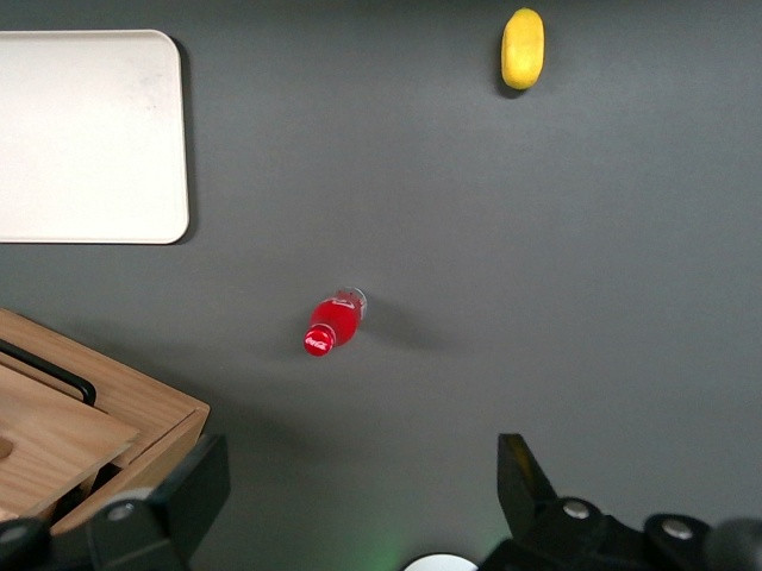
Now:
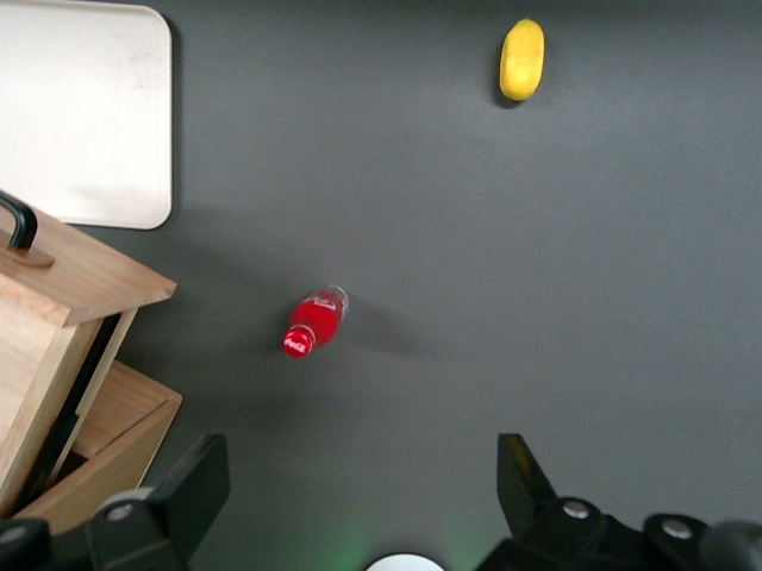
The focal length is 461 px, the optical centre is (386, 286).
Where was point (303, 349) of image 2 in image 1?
[324, 346]
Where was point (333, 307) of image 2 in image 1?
[352, 306]
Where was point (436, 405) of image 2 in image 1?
[461, 399]
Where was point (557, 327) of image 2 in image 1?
[578, 314]
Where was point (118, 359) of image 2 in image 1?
[145, 374]
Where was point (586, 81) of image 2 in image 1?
[589, 64]
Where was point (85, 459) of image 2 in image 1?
[119, 469]
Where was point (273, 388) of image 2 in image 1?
[297, 392]
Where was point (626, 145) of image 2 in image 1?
[635, 125]
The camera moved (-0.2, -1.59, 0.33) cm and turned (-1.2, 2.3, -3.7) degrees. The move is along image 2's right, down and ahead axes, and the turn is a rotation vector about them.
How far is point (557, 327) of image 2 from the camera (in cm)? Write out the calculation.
In image 1: (578, 314)
Lens distortion: small
Without the rotation = (578, 314) rotated by (1.2, -2.3, 3.7) degrees = (555, 315)
Shift in y = 315 − 327 = -12 px
Pixels from centre = 315 − 286 = 29 px
Depth = (focal length × move down − pixels from centre × move ahead) ÷ shift = (461 × (-1.59) − 29 × 0.33) ÷ (-12) = (-732.99 − 9.57) ÷ (-12) = -742.56 ÷ (-12) = 61.9 cm
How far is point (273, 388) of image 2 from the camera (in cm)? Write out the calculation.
In image 1: (297, 392)
Lens distortion: small
Without the rotation = (297, 392) rotated by (1.2, -2.3, 3.7) degrees = (272, 376)
Shift in y = 376 − 388 = -12 px
Pixels from centre = 376 − 286 = 90 px
Depth = (focal length × move down − pixels from centre × move ahead) ÷ shift = (461 × (-1.59) − 90 × 0.33) ÷ (-12) = (-732.99 − 29.7) ÷ (-12) = -762.69 ÷ (-12) = 63.6 cm
